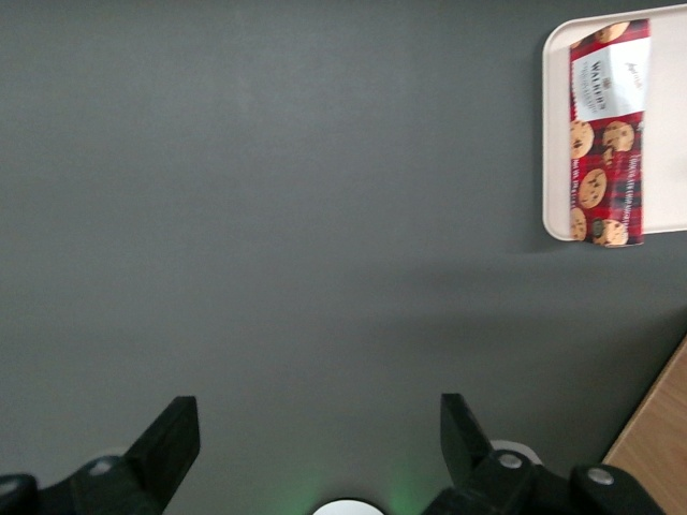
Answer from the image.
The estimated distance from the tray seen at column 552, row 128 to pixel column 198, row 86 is 0.46 metres.
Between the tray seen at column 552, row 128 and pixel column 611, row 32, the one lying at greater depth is the tray seen at column 552, row 128.
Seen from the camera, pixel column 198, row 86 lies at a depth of 0.54 metres.
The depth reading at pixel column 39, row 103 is 0.55 metres.
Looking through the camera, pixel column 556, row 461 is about 0.64 metres away.
